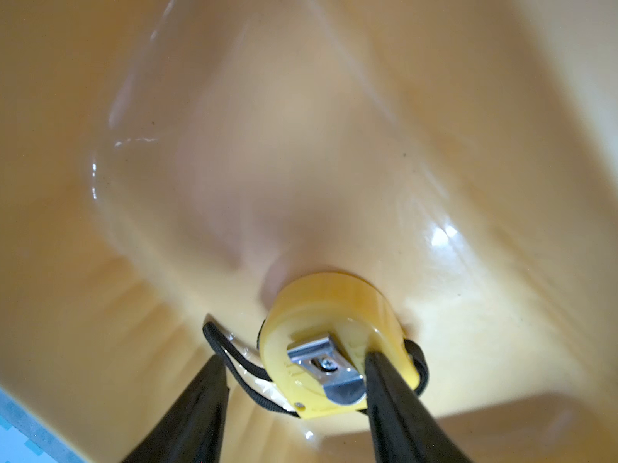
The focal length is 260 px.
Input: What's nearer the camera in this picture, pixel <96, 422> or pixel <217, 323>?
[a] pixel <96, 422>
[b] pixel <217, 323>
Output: a
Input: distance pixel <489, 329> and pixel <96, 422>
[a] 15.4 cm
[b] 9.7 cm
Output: a
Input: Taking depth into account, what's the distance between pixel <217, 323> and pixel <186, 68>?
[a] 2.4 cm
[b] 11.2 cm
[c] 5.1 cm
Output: b
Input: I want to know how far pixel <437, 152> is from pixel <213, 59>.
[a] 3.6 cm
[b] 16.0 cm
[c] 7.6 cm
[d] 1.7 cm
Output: c
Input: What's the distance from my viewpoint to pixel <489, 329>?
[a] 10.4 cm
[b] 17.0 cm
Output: a
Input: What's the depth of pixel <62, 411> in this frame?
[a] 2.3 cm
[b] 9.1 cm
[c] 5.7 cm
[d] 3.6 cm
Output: b
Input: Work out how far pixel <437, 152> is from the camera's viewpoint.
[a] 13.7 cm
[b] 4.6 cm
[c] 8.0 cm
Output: c
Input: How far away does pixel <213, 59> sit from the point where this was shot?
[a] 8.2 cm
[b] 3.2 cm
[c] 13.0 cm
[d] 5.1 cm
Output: a
